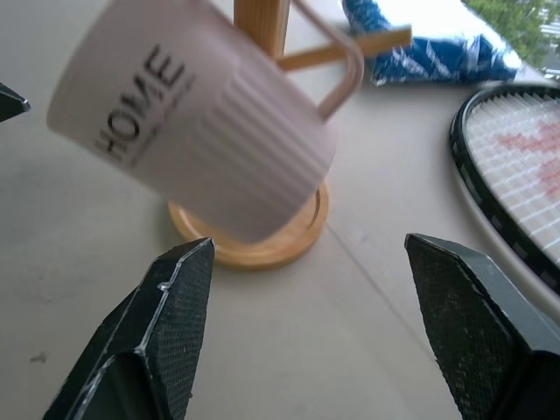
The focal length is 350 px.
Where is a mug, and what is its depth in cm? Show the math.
Pixel: (197, 131)
Opposite edges: (99, 18), (332, 158)
Size in the image = sqrt((332 - 99)^2 + (158 - 18)^2) = 272 px
Physical size: about 10.5 cm
Depth = focal length * physical size / size in the image = 350 * 10.5 / 272 = 13.5 cm
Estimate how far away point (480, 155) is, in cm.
28.8
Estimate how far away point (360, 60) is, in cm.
15.3
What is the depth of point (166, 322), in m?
0.067
